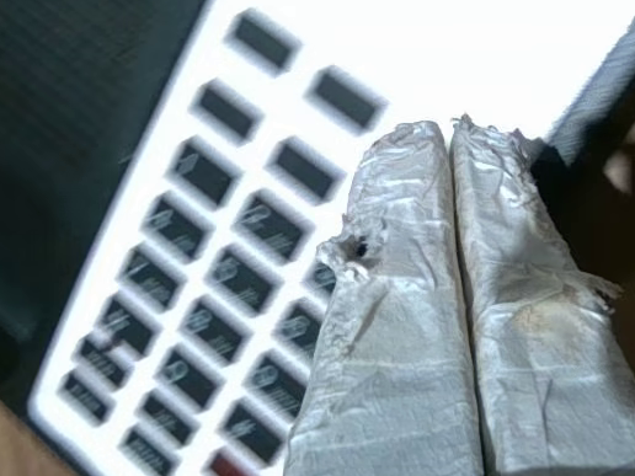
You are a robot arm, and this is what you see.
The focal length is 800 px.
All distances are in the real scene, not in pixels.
[INFO] Euclidean point [117, 274]–point [620, 19]: 12.5 centimetres.
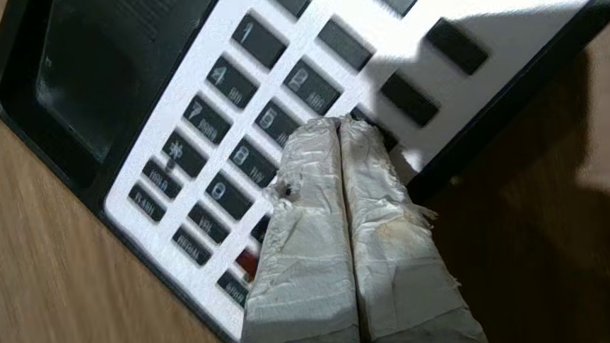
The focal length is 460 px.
[INFO] Euclidean point [237, 37]–point [485, 167]: 9.2 centimetres.
